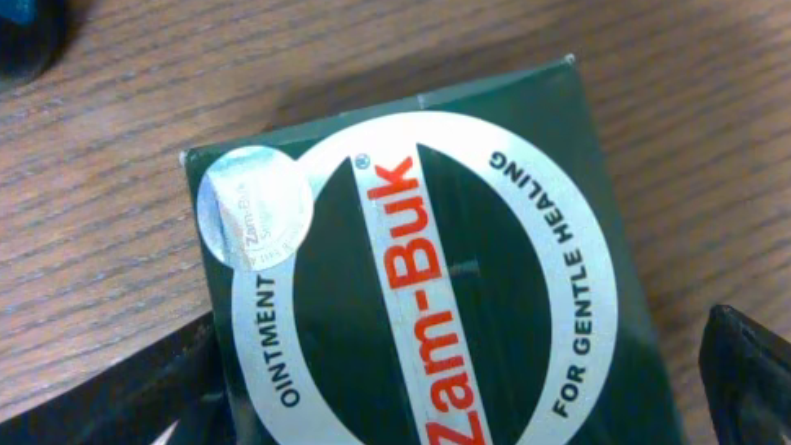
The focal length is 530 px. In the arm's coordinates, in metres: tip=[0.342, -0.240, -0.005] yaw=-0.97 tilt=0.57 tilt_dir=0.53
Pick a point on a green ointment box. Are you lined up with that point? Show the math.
Green ointment box: pixel (428, 295)
Going straight down, the gripper lands at: (475, 347)
Gap right in the picture: about -0.007 m
Gap up in the picture: about 0.012 m
Picture right, in the arm's axes = (cos(yaw), sin(yaw)) = (cos(-0.97), sin(-0.97)) = (0.565, -0.825)
Picture up, in the arm's axes = (-sin(yaw), cos(yaw)) = (0.825, 0.565)
Move = gap right * picture right + gap up * picture up = -0.007 * (0.565, -0.825) + 0.012 * (0.825, 0.565) = (0.006, 0.013) m
Target = tip + move = (0.342, -0.240) + (0.006, 0.013) = (0.348, -0.227) m
Distance to move = sqrt(0.006^2 + 0.013^2) = 0.014 m
Lined up (within 0.02 m)? 0.014 < 0.02, so yes
